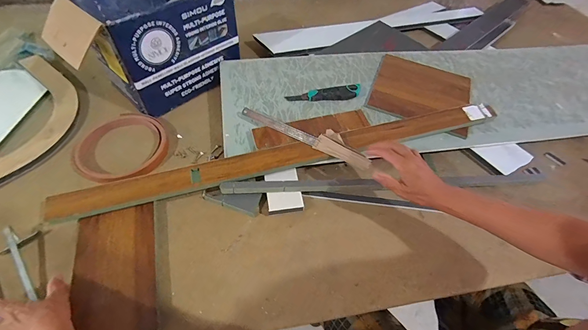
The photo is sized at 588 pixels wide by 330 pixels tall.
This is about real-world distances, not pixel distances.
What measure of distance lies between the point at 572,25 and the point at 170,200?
1.413 meters

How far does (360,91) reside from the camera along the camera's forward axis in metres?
0.728

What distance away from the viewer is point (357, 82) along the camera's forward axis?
76.0 centimetres

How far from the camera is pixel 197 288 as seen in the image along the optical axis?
48.8cm

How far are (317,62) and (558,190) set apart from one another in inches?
24.74

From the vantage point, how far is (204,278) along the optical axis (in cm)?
50.0

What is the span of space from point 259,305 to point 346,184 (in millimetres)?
290

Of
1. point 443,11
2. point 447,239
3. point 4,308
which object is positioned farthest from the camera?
point 443,11

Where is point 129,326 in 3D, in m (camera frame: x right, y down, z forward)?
(-0.245, 0.241, 0.431)

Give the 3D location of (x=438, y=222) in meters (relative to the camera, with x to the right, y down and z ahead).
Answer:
(0.286, 0.113, 0.570)

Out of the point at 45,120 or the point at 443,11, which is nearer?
the point at 45,120

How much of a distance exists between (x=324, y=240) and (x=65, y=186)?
1.769ft

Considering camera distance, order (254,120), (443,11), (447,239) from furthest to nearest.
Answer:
1. (443,11)
2. (254,120)
3. (447,239)

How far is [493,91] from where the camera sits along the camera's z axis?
2.510ft

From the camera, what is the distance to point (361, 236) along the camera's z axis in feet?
1.820

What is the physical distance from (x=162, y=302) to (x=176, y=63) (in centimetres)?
51.4

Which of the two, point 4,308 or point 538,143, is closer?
point 4,308

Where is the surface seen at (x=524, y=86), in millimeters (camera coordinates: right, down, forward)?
(621, -212, 780)

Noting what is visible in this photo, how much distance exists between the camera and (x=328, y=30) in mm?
956

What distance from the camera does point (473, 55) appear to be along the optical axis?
860mm

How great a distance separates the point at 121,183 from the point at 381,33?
847mm

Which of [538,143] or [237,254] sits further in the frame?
[538,143]

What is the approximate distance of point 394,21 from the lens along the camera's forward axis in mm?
1038
